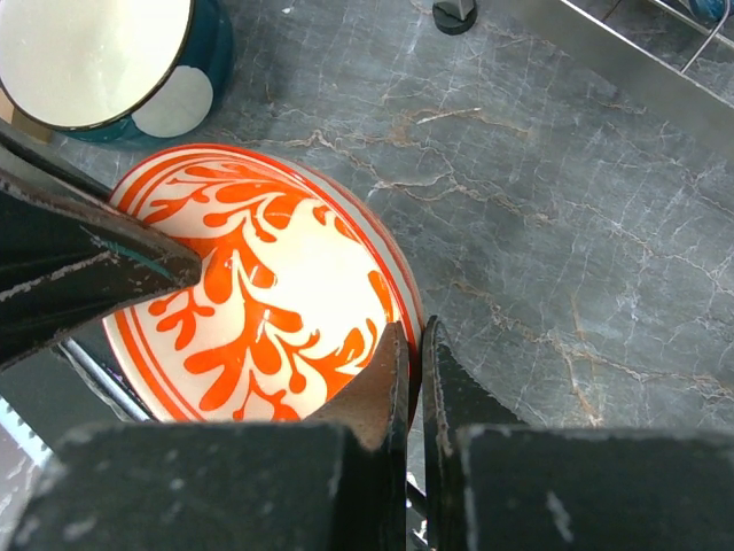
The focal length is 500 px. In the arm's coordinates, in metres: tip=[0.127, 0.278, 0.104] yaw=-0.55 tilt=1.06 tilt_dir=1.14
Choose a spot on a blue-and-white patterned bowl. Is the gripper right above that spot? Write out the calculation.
Blue-and-white patterned bowl: at (112, 66)
Spot straight below the gripper: (460, 341)
Offset right in the image ≈ -0.155 m
Offset up in the image ≈ 0.129 m
Image right, in the arm's axes = (cos(yaw), sin(yaw)) = (cos(-0.55), sin(-0.55)) = (0.853, -0.523)
Image up, in the arm's axes = (-sin(yaw), cos(yaw)) = (0.523, 0.853)
Move = offset right × image right + offset up × image up = -0.155 × (0.853, -0.523) + 0.129 × (0.523, 0.853) = (-0.065, 0.191) m
Goal = tip + move = (0.127, 0.278) + (-0.065, 0.191) = (0.062, 0.469) m
Distance to move = √((-0.065)² + 0.191²) = 0.202 m
Lined up (within 0.02 m)? 0.202 ≥ 0.02, so no
